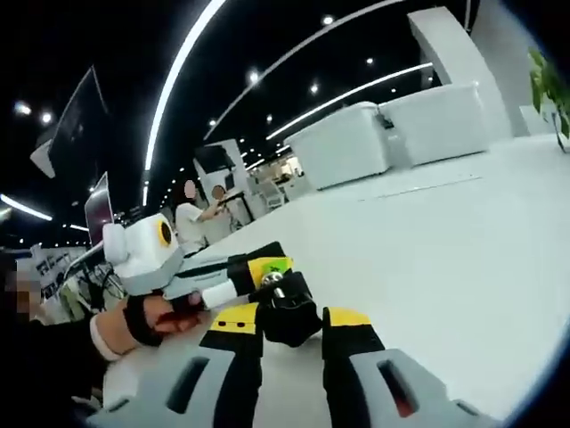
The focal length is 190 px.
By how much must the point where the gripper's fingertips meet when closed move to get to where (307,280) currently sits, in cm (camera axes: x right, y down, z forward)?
(0.5, 1.6, 6.8)

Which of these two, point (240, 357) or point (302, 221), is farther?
point (302, 221)

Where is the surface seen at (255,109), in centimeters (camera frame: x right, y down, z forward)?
(-89.8, -252.3, 391.6)

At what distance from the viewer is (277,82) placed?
318.7 centimetres

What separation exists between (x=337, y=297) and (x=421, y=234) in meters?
0.125

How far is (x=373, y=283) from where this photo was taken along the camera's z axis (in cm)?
14.6

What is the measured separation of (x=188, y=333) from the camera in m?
0.154

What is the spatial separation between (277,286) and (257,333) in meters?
0.062

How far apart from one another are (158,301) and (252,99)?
4306mm

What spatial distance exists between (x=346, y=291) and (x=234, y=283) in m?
0.100

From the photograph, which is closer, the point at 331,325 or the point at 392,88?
the point at 331,325

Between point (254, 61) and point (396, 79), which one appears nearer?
point (254, 61)

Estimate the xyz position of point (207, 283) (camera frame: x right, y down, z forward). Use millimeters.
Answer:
(-77, 62, 150)

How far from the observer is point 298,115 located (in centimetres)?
456.8

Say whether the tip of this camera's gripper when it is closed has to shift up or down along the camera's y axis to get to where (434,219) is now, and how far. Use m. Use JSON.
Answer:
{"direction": "up", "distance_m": 0.049}

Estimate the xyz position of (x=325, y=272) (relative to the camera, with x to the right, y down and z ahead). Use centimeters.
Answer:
(3.6, 6.3, 19.6)

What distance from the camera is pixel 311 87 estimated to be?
3709 mm

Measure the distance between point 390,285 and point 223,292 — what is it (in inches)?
5.68

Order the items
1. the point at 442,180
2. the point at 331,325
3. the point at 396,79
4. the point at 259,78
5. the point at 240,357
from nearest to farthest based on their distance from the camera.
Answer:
the point at 240,357
the point at 331,325
the point at 442,180
the point at 259,78
the point at 396,79

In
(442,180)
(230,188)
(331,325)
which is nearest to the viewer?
(331,325)

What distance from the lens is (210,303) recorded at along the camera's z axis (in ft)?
0.464

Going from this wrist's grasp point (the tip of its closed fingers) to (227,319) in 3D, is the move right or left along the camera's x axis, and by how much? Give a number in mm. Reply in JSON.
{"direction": "left", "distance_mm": 45}

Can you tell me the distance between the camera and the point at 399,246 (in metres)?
0.179

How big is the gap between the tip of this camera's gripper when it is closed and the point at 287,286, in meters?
0.020

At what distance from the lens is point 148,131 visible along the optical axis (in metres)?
2.374

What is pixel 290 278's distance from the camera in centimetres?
14.3

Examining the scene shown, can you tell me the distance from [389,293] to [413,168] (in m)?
0.582
